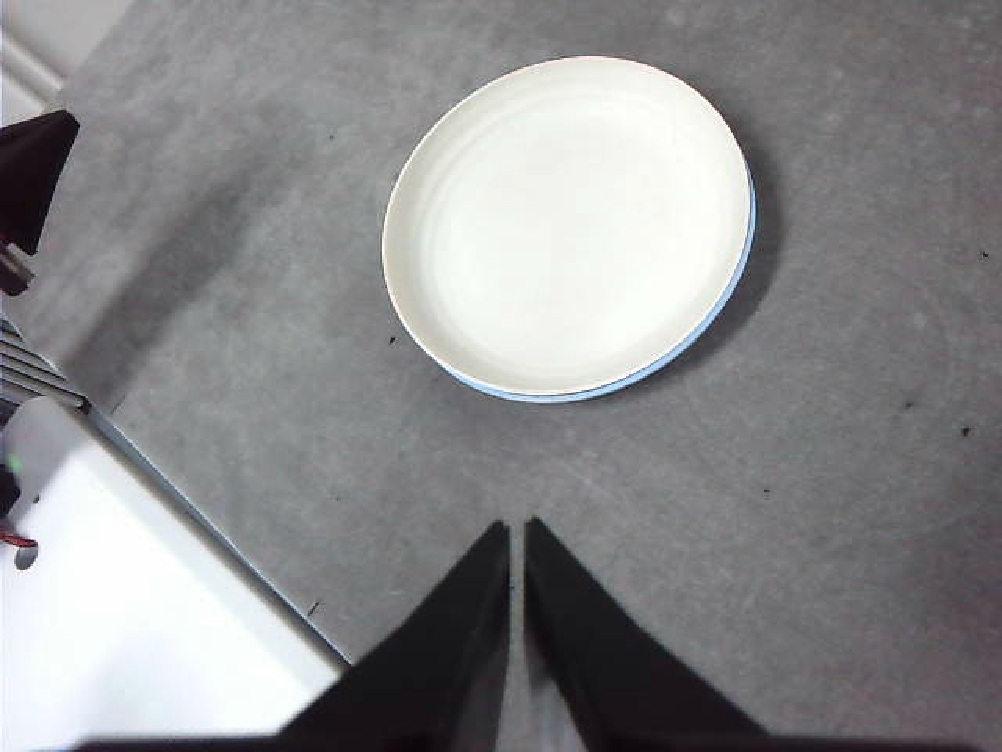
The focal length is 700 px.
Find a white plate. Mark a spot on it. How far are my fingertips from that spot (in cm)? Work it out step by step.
Where the fingertips would meet: pixel (519, 543), depth ≈ 12.3 cm
White plate: pixel (570, 221), depth ≈ 40.8 cm
Ahead = object depth - fingertip depth = 40.8 - 12.3 = 28.5 cm
Right of the fingertips ≈ 3.2 cm
Down from the fingertips ≈ -11.8 cm
Distance = sqrt(ahead^2 + right^2 + down^2) = sqrt(28.5^2 + 3.2^2 + (-11.8)^2) = 31.0 cm
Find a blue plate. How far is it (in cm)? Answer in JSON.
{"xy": [627, 267], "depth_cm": 38.3}
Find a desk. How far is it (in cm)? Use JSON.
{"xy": [813, 517], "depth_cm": 31.5}
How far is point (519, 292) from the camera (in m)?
0.402
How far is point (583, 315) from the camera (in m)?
0.381
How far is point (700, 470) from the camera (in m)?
0.339
